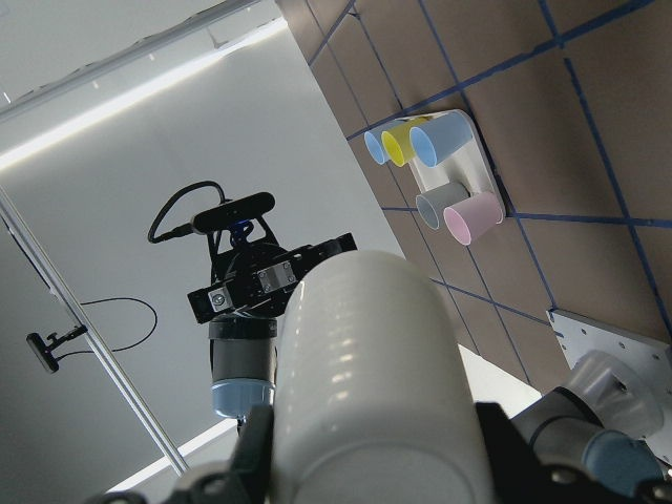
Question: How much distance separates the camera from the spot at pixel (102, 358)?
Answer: 137.6 centimeters.

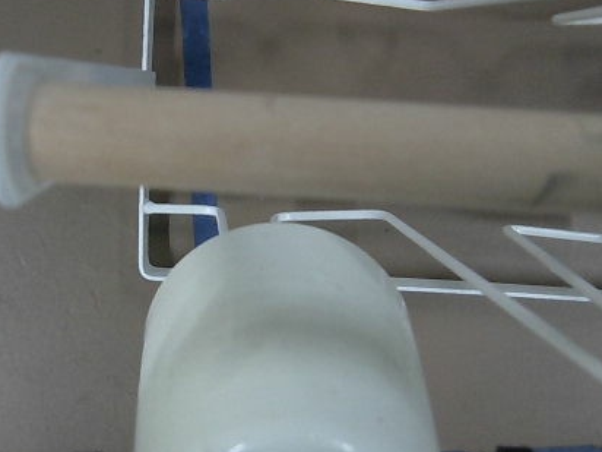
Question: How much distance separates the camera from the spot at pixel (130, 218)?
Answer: 26.0 centimeters.

